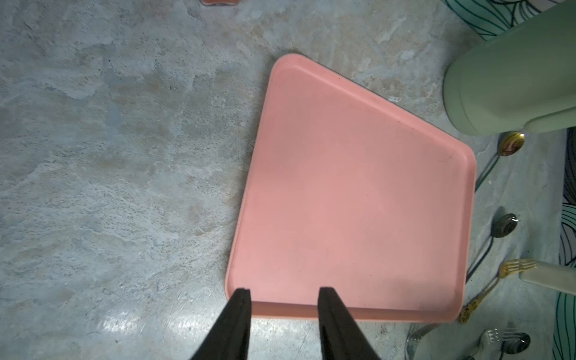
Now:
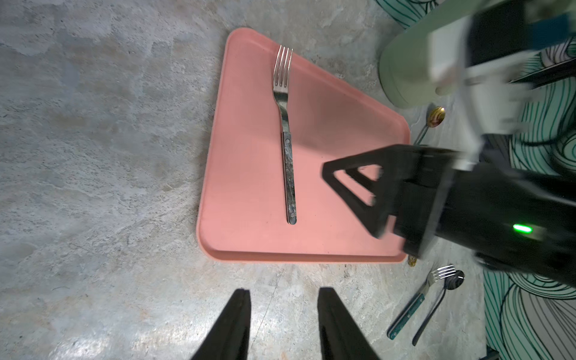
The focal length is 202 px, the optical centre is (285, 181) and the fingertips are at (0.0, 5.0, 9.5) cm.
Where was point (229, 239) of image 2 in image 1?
[258, 288]
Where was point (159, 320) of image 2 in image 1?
out of view
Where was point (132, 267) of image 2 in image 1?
[160, 314]
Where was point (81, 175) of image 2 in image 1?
[118, 219]
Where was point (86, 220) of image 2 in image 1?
[120, 266]
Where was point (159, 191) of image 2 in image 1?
[190, 235]
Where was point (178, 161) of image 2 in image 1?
[211, 203]
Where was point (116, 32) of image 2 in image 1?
[159, 68]
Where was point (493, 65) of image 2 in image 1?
out of view
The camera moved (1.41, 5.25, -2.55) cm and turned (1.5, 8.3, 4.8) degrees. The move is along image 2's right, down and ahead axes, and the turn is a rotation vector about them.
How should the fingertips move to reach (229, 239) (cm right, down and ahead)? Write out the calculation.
In image 1: (258, 288)
Lens distortion: small
Corrected for the turn = (258, 288) rotated by (-1.5, -8.3, -4.8) degrees = (237, 301)
Parallax in y = 301 − 239 = 62 px
Pixels from centre = 301 − 181 = 120 px
Depth = (focal length × move down − pixels from centre × move ahead) ÷ parallax = (202 × 5.25 − 120 × (-2.55)) ÷ 62 = (1060.5 − (-306)) ÷ 62 = 1366.5 ÷ 62 = 22.0 cm
Right of the camera ≈ -6.1 cm
Down from the camera ≈ 6.0 cm
Offset = (right, down, depth) − fingertips = (-6.1, 6.0, 22.0) − (0.0, 5.0, 9.5) = (-6.1, 1.0, 12.5) cm
Between the fingers? no
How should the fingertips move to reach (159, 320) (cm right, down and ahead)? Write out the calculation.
In image 1: out of view, so can't triangulate
Depth ≈ 19.2 cm
Right of the camera ≈ -12.0 cm
Down from the camera ≈ 12.4 cm
Offset = (right, down, depth) − fingertips = (-12.0, 12.4, 19.2) − (0.0, 5.0, 9.5) = (-12.0, 7.4, 9.7) cm
Between the fingers? no
